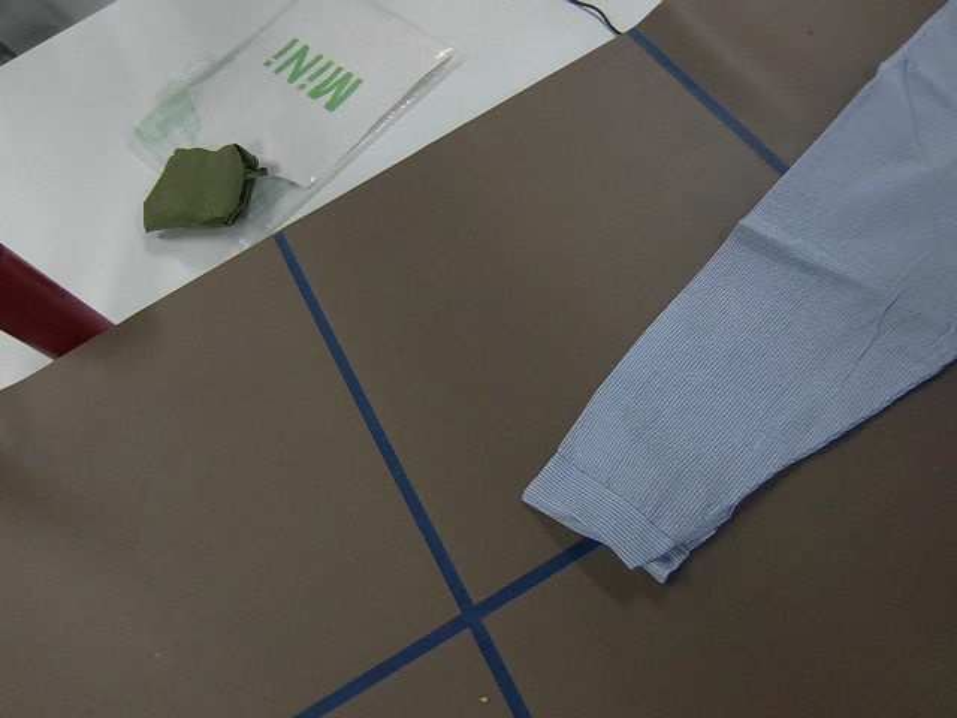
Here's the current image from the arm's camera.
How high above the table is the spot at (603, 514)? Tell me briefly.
The spot at (603, 514) is 1.7 centimetres above the table.
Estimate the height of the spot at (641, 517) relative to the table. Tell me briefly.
The spot at (641, 517) is 1.6 centimetres above the table.
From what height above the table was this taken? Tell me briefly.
The lens's height over the table is 50.2 centimetres.
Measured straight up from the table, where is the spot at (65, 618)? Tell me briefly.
Relative to the table, the height of the spot at (65, 618) is 0.0 centimetres.
